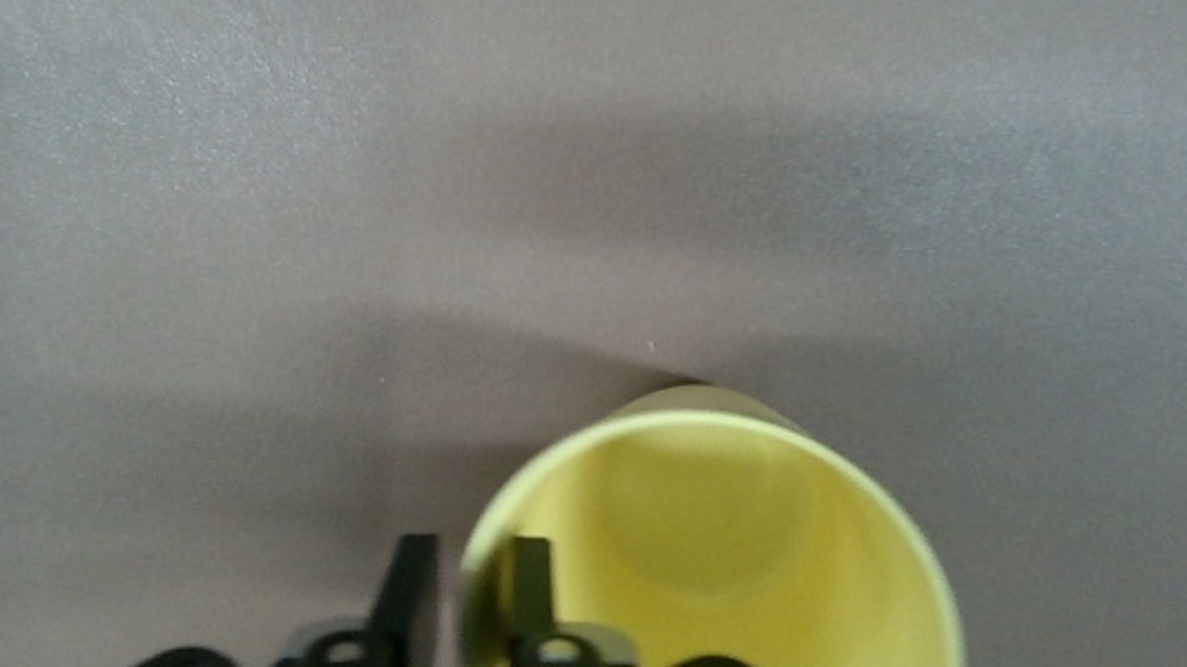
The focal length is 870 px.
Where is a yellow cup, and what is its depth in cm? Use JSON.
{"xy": [706, 529], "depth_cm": 20.7}
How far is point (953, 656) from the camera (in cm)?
14.7
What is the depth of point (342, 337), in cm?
20.9
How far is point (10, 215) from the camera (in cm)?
20.2
